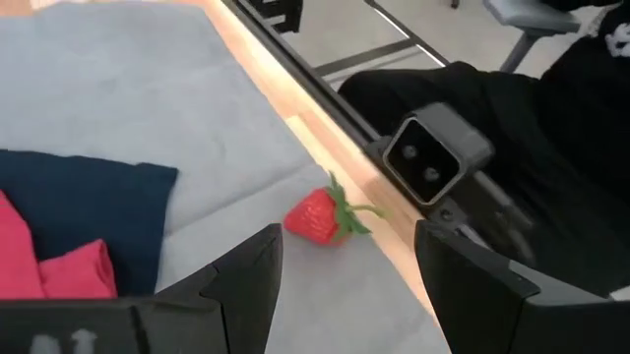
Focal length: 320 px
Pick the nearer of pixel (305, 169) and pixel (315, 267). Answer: pixel (315, 267)
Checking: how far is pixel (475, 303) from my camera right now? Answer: about 71 mm
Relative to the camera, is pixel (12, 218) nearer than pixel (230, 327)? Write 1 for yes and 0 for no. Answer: 0
